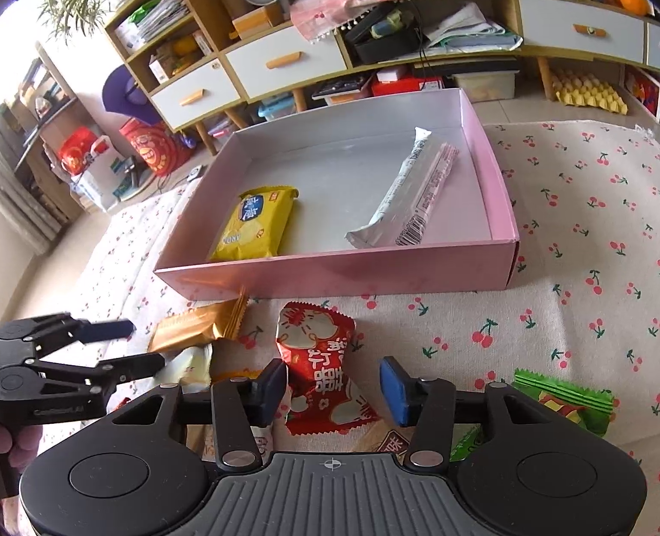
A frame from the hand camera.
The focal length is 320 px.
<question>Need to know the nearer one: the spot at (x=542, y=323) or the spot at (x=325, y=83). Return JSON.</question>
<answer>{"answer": "spot at (x=542, y=323)"}</answer>
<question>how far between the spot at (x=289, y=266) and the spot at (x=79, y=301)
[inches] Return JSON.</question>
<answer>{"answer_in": 14.6}</answer>
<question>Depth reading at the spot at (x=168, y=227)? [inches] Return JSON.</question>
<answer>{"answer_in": 13.8}</answer>
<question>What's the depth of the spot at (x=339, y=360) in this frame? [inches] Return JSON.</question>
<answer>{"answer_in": 5.0}</answer>
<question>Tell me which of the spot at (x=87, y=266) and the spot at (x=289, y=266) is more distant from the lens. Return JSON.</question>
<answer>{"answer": "spot at (x=87, y=266)"}</answer>
